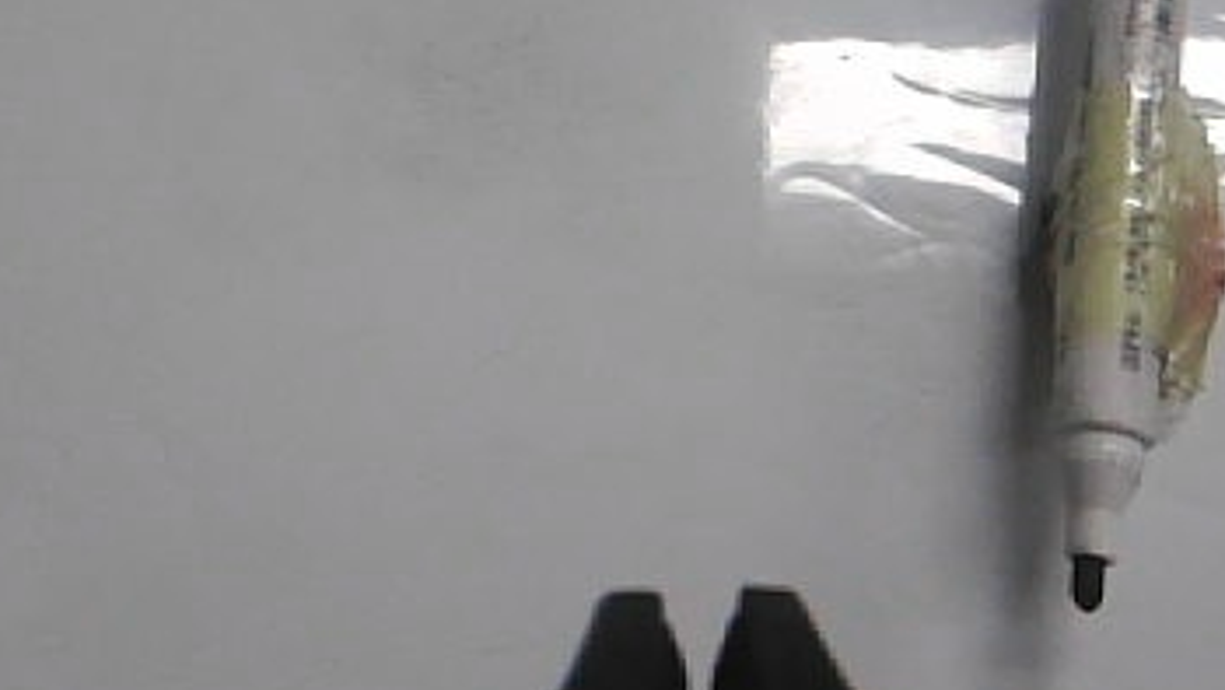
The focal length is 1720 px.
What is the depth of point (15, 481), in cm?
26.7
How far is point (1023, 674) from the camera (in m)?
0.26
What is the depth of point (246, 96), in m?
0.29
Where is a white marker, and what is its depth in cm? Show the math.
Position in the image: (1121, 267)
Endpoints: (1056, 220), (1185, 227)
Size in pixels = √((1185 - 1056)² + (227 - 220)²) = 129 px
Real size ≈ 2.0 cm
Depth = focal length × real size / size in pixels = 1720 × 2.0 / 129 = 26.7 cm
